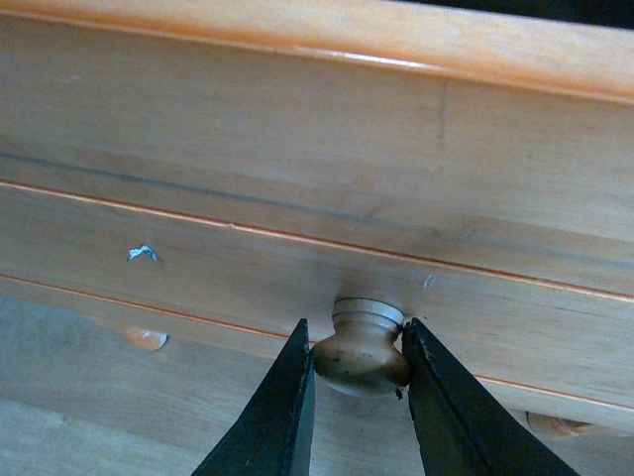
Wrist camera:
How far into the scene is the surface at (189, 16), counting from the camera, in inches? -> It's roughly 2 inches from the lens.
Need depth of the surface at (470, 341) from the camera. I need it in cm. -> Close to 10 centimeters.
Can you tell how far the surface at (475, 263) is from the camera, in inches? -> Its depth is about 3 inches.
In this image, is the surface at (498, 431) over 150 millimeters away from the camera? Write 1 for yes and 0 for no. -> 0
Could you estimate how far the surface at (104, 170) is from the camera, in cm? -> The surface at (104, 170) sits about 7 centimeters away.
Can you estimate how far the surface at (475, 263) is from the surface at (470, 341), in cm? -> Just about 4 centimeters.
